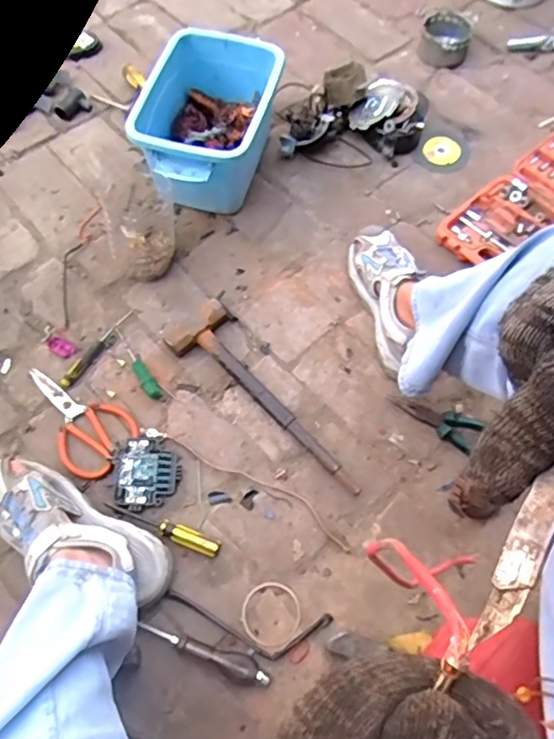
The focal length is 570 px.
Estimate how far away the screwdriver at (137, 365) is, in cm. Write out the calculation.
Opposite edges: (116, 333), (162, 398)
True span parallel to the image plane ≈ 12.0 cm
Span in the image = √((162 − 116)² + (398 − 333)²) = 80 px
Depth = focal length × true span ÷ span in the image = 570 × 12.0 ÷ 80 = 85.5 cm
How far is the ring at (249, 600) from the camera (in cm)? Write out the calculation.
Opposite edges: (273, 581), (273, 650)
True span parallel to the image plane ≈ 8.8 cm
Span in the image = 650 − 581 = 69 px
Depth = focal length × true span ÷ span in the image = 570 × 8.8 ÷ 69 = 72.7 cm
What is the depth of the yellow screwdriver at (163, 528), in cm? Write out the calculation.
Opposite edges: (104, 502), (219, 551)
True span parallel to the image plane ≈ 16.4 cm
Span in the image = √((219 − 104)² + (551 − 502)²) = 125 px
Depth = focal length × true span ÷ span in the image = 570 × 16.4 ÷ 125 = 74.8 cm
